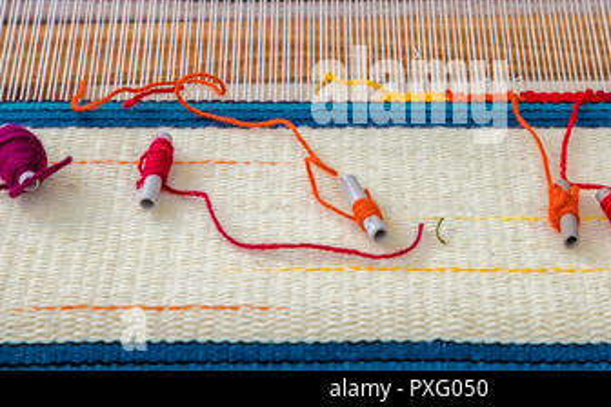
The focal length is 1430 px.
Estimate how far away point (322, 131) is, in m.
1.090
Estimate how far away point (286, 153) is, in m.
1.067
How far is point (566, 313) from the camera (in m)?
0.968
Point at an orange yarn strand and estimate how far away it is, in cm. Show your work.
Position in the image: (217, 117)
Edges: (82, 80), (373, 204)
Size in the image = sqrt((373 - 82)^2 + (204 - 80)^2) = 316 px
True size ≈ 25.0 cm
Distance from the camera = focal length * true size / size in the image = 1430 * 25.0 / 316 = 113.1 cm
